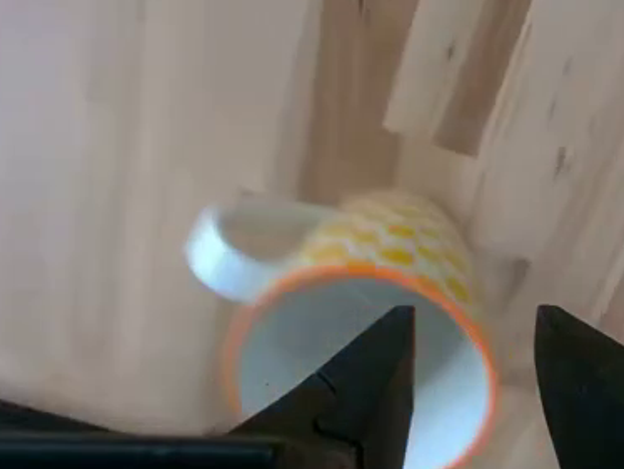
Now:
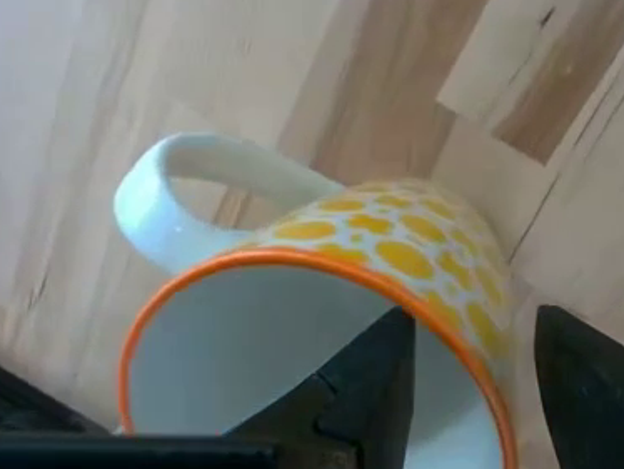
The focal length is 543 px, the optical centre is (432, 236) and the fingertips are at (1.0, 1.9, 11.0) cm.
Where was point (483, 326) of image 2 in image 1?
[457, 289]
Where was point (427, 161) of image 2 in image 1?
[388, 172]
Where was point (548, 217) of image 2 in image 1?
[486, 196]
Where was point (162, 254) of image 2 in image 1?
[235, 292]
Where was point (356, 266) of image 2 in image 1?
[369, 268]
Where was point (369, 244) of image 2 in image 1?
[372, 251]
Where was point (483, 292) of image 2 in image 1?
[452, 266]
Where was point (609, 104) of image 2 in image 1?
[510, 103]
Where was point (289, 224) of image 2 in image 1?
[314, 249]
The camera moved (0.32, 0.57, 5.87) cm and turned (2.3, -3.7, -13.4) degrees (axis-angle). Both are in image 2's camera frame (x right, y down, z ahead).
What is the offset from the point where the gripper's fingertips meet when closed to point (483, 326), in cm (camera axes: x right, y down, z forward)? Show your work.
In image 1: (457, 289)
Lens distortion: small
Corrected for the turn = (457, 289) rotated by (-2.3, 3.7, 13.4) degrees = (477, 320)
Shift in x = 477 - 483 = -6 px, too small to triangulate
Depth by eye ≈ 10.5 cm
Right of the camera = (x - centre x) * depth / focal length = (483 - 432) * 10.5 / 543 = 1.0 cm
Down from the camera = (y - centre y) * depth / focal length = (326 - 236) * 10.5 / 543 = 1.7 cm
Offset = (right, down, depth) - fingertips = (1.0, 1.7, 10.5) - (1.0, 1.9, 11.0) = (0.0, -0.2, -0.5) cm
Between the fingers? yes
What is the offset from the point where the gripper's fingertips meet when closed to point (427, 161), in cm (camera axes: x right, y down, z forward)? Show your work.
In image 1: (388, 172)
Lens distortion: small
Corrected for the turn = (388, 172) rotated by (-2.3, 3.7, 13.4) degrees = (436, 190)
Shift in y = 190 - 161 = 29 px
Pixels from centre = 190 - 236 = -46 px
Depth = (focal length * move down - pixels from centre * move ahead) / shift = (543 * 0.57 - (-46) * 5.87) / 29 = (309.51 - (-270.02)) / 29 = 579.53 / 29 = 20.0 cm
Right of the camera = (x - centre x) * depth / focal length = (427 - 432) * 20.0 / 543 = -0.2 cm
Down from the camera = (y - centre y) * depth / focal length = (161 - 236) * 20.0 / 543 = -2.8 cm
Offset = (right, down, depth) - fingertips = (-0.2, -2.8, 20.0) - (1.0, 1.9, 11.0) = (-1.2, -4.7, 9.0) cm
Between the fingers? no
